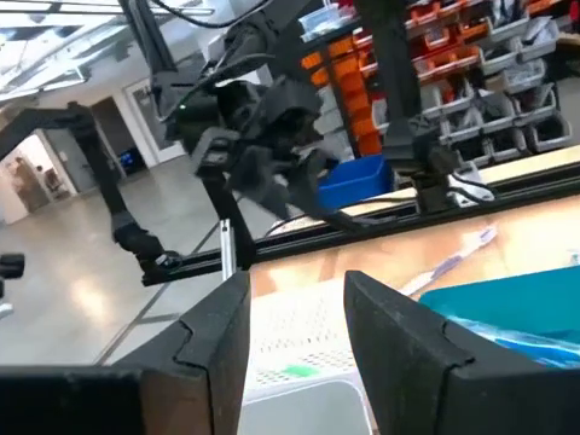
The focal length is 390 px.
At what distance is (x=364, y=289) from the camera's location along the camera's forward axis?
93mm

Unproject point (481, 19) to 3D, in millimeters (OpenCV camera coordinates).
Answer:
(913, -949, 1948)

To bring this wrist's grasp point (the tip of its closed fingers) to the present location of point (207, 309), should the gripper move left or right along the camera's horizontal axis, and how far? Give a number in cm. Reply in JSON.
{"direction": "left", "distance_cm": 1.8}

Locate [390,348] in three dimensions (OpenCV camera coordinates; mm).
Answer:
(19, 26, 78)

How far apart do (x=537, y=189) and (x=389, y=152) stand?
0.753 feet

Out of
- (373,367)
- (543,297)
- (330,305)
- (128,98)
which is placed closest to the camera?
(373,367)

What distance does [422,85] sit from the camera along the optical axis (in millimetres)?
2209

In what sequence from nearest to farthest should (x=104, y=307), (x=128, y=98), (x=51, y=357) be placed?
(x=51, y=357) → (x=104, y=307) → (x=128, y=98)

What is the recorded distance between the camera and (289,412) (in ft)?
1.152

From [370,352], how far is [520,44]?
2284 mm

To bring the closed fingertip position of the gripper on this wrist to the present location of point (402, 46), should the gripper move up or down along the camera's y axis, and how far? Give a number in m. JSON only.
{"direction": "up", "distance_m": 0.273}

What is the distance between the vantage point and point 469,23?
1.979 m

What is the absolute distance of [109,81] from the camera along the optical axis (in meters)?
4.733

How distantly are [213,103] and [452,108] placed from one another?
1989mm

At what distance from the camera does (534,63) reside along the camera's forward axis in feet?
6.380

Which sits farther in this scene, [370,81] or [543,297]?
[370,81]

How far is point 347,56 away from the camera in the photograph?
2.516 metres

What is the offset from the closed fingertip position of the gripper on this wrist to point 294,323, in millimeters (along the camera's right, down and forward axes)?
(3, 132, 450)

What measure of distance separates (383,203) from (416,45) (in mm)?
1682

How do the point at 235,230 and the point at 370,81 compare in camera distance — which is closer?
the point at 235,230

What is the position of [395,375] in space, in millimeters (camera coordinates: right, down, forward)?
(20, 30, 76)

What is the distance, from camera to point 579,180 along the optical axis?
2.009ft

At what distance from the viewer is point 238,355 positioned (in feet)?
0.269

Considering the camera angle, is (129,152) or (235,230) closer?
(235,230)

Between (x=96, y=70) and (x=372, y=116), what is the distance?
3.863 m

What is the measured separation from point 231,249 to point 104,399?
0.714 metres

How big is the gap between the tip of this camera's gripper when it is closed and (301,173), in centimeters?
35.8
